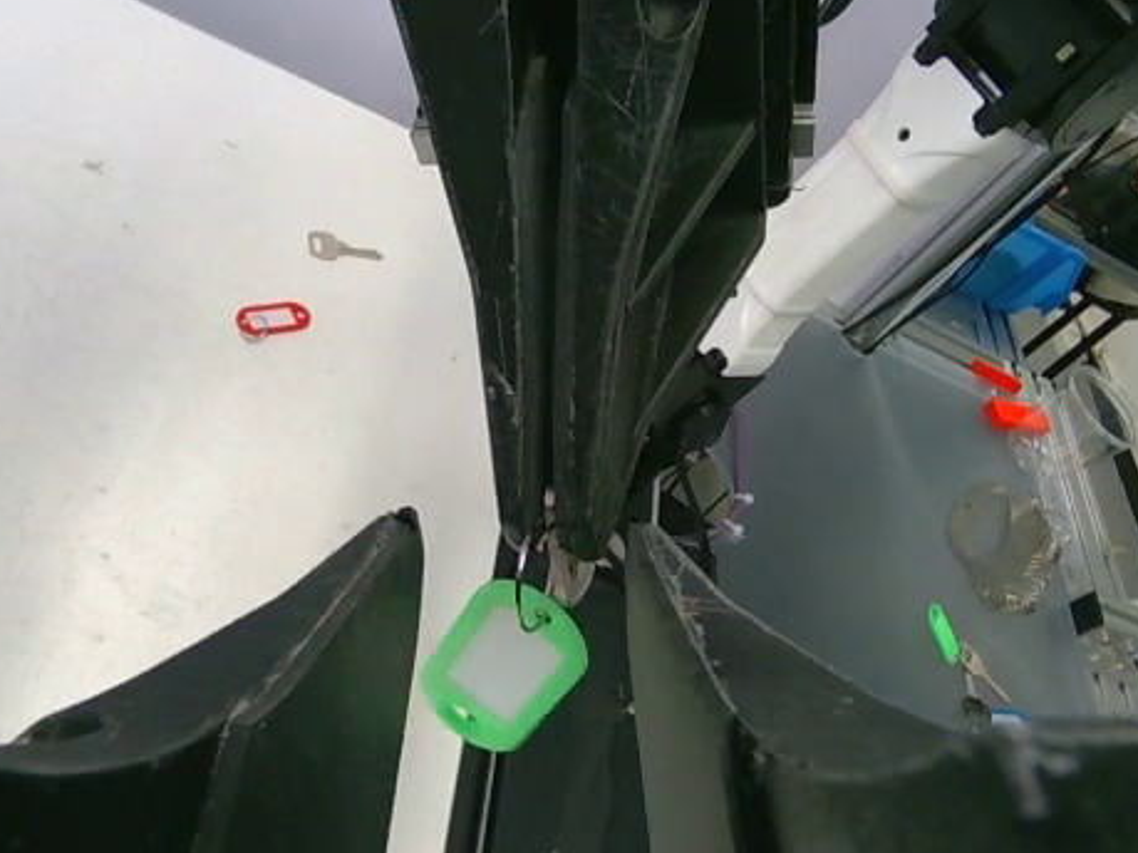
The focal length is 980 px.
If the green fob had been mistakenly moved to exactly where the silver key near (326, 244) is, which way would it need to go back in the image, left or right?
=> Right
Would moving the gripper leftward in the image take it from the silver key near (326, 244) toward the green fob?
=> No
